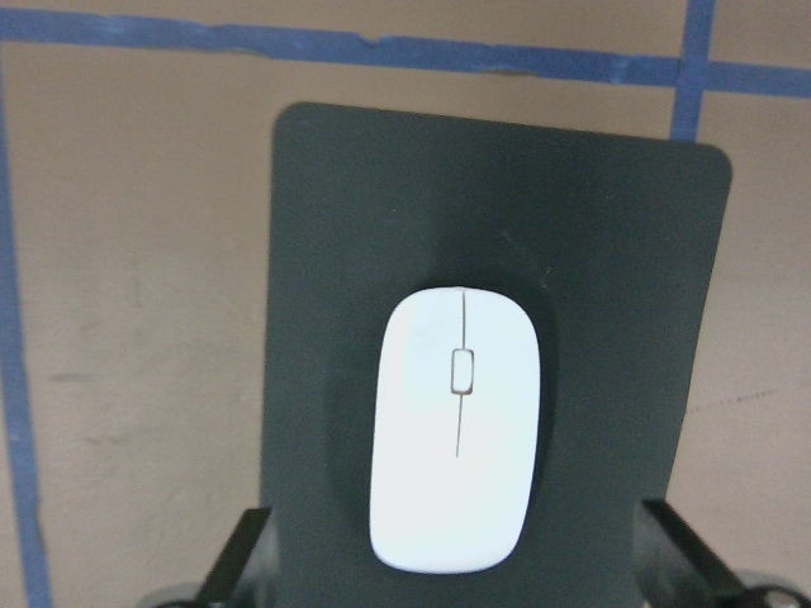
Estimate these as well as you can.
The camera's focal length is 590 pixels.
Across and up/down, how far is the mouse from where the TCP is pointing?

Right: 0.5 centimeters, then up: 1.8 centimeters.

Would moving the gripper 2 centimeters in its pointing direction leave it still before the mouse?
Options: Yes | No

Yes

